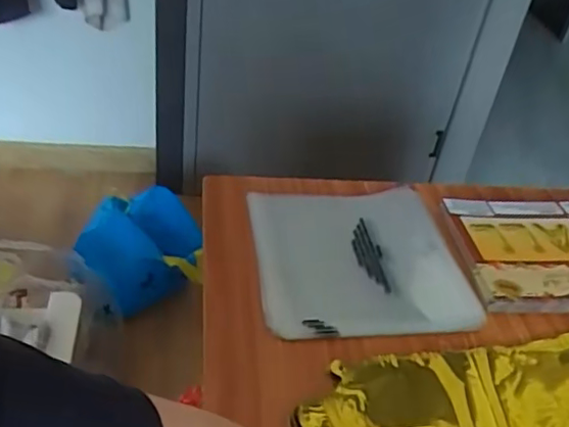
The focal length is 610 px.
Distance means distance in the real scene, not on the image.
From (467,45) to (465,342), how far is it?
1.152m

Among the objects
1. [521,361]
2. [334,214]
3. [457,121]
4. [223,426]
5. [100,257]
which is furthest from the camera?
[457,121]

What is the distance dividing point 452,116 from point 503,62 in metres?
0.220

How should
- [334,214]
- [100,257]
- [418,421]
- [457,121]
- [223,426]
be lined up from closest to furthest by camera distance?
[223,426] < [418,421] < [334,214] < [100,257] < [457,121]

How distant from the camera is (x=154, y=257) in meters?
1.377

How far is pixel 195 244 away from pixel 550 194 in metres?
0.862

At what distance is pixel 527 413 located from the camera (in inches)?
20.24

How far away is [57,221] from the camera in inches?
69.38

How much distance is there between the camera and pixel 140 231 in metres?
1.389

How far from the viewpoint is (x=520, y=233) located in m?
0.682

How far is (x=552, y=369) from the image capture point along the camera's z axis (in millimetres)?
554

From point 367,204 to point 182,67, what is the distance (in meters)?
1.362

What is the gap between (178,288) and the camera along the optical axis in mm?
1389

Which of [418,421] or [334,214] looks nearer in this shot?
[418,421]

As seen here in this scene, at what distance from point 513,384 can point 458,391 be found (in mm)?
58

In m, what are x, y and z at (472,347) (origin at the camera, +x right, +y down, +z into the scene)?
(0.173, 0.124, 0.559)

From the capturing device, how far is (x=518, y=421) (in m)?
0.507

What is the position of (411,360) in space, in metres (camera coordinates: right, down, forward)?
(0.112, 0.130, 0.539)

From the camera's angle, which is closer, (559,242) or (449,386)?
(449,386)

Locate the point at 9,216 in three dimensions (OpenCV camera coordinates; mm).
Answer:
(-822, 8, 1817)

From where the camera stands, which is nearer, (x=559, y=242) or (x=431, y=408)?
(x=431, y=408)

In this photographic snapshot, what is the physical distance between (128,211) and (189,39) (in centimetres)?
63.5

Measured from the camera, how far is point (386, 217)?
0.684 metres
